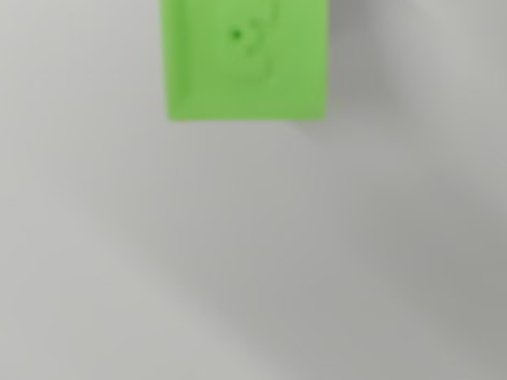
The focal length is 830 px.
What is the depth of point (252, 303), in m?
0.416
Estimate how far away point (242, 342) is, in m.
0.423
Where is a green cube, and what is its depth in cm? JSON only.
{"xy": [242, 0], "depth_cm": 27.1}
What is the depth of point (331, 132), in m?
0.391
